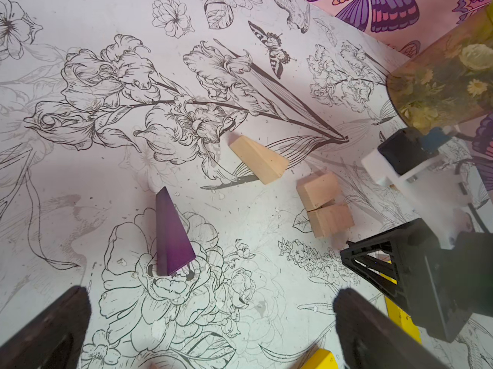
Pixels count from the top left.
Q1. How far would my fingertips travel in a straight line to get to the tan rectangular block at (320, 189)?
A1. Approx. 253 millimetres.

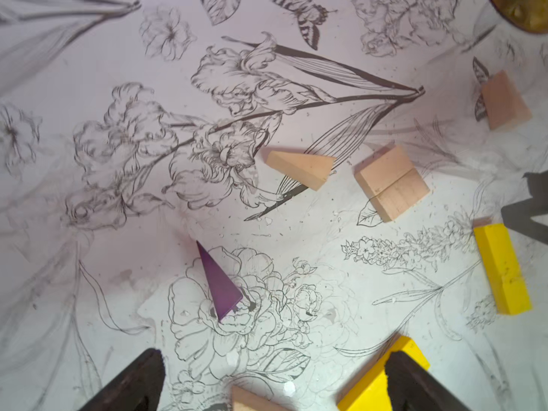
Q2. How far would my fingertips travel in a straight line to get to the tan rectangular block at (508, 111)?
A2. Approx. 392 millimetres.

